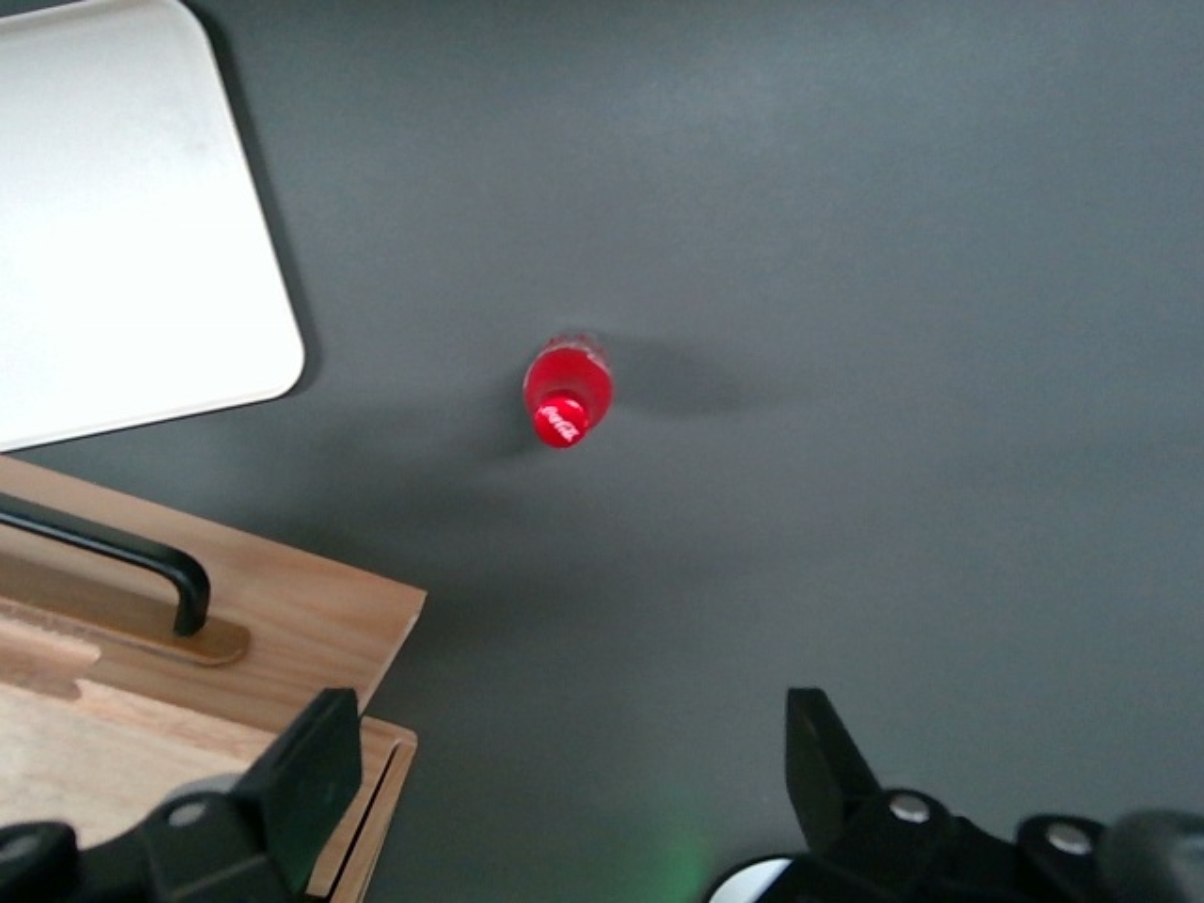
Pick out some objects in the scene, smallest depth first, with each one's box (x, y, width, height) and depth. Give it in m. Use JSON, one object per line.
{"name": "red bottle", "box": [523, 335, 90, 113], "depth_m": 0.372}
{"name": "white tray", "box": [0, 0, 303, 452], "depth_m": 0.511}

